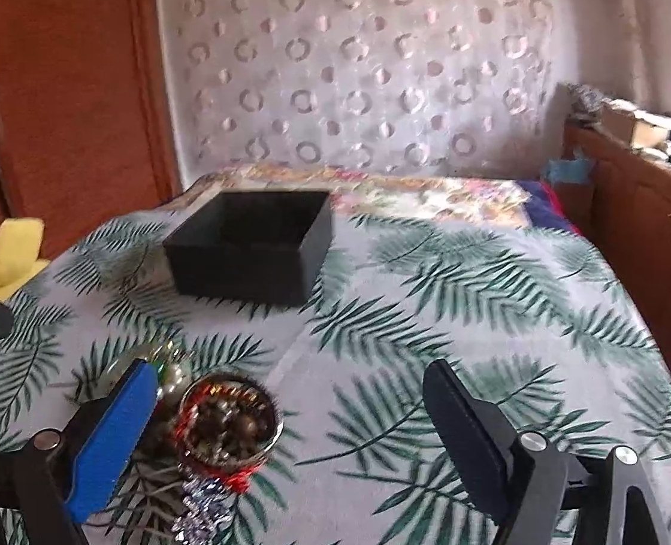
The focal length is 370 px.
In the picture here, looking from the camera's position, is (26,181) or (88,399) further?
(26,181)

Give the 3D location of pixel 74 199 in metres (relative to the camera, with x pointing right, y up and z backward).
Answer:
(-0.797, 0.226, -0.915)

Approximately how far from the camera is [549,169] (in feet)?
5.07

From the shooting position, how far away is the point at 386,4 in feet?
5.38

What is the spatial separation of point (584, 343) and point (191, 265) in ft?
1.11

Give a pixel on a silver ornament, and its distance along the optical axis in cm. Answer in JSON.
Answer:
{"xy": [202, 512], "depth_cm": 14.5}

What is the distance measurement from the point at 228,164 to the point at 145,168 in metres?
1.07

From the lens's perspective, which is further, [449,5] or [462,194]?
[449,5]

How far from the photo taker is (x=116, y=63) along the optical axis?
3.218ft

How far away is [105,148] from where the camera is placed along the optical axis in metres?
1.02

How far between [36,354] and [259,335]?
8.38 inches

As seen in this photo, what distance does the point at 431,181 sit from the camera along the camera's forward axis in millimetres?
1416

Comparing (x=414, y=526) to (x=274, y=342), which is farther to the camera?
(x=274, y=342)

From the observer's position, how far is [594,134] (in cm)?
146.5

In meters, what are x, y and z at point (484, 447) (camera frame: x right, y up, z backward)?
(0.035, -0.039, -0.072)

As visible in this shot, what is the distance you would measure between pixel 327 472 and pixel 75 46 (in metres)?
1.28

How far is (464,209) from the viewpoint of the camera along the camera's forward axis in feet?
3.93

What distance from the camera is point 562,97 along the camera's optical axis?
170.5cm
